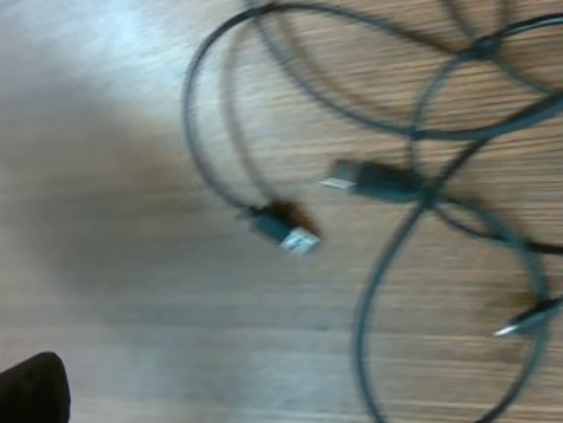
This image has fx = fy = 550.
- more distant: the point at [248, 172] or the point at [178, 418]: the point at [178, 418]
- more distant: the point at [476, 257] or the point at [294, 297]: the point at [294, 297]
- more distant: the point at [526, 353] or the point at [139, 84]: the point at [139, 84]
